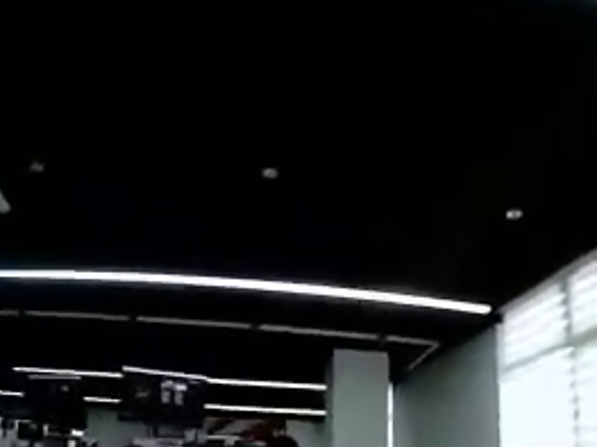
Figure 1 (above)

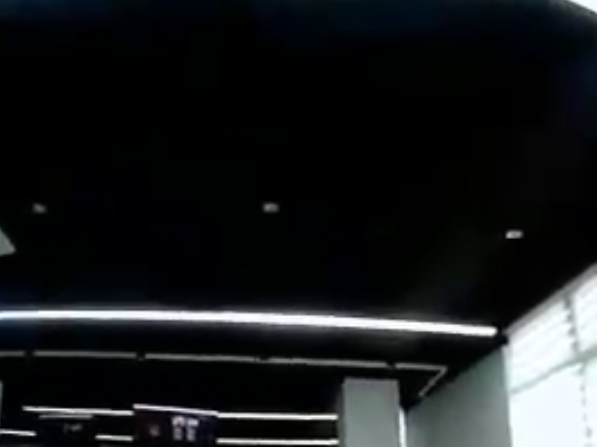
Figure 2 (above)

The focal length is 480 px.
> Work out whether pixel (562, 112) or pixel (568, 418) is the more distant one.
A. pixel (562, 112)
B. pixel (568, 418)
B
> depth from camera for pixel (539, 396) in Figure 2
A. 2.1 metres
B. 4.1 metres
B
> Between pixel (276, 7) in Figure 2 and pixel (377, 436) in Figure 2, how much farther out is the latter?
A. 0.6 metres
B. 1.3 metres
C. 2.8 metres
C
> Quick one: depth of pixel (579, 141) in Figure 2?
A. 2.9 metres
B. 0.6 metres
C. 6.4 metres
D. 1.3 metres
A
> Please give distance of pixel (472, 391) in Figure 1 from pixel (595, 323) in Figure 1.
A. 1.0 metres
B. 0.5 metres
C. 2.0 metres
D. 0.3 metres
C
